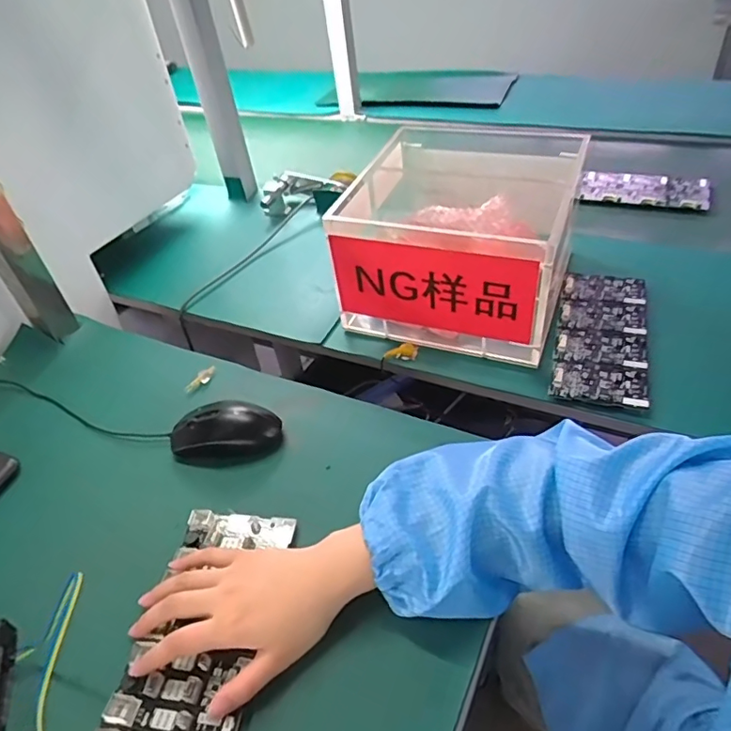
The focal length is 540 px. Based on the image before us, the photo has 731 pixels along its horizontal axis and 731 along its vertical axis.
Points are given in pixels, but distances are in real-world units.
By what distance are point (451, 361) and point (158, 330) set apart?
19.61 inches

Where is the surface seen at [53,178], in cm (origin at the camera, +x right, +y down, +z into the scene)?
(-43.2, -25.8, 75.2)

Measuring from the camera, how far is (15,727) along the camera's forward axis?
38.5 centimetres

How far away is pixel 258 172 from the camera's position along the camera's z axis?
1.37m

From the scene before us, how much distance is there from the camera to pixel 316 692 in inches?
15.07

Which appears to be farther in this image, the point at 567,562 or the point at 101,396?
the point at 101,396

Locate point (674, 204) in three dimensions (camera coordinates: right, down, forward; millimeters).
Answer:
(468, -244, 824)

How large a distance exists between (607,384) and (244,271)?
54.8 cm

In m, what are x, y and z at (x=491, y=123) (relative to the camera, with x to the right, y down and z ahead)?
(0.276, -0.528, 1.185)

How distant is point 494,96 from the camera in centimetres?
117.4

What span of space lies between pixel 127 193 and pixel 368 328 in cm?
47.7

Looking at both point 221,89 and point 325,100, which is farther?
point 325,100

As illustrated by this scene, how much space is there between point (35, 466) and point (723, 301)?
81.8cm

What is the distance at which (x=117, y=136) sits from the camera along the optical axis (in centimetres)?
81.1

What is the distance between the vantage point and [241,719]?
0.37 metres

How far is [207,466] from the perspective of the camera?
541 mm

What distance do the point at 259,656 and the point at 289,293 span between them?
52.1 centimetres

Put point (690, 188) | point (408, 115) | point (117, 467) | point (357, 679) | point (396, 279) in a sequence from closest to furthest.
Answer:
point (357, 679) < point (117, 467) < point (396, 279) < point (690, 188) < point (408, 115)

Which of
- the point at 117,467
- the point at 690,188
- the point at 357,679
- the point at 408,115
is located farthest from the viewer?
the point at 408,115

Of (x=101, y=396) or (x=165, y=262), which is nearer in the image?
(x=101, y=396)

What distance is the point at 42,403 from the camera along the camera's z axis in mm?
622

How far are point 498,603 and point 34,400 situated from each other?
0.55 metres

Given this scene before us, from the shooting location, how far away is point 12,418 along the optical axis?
1.997ft
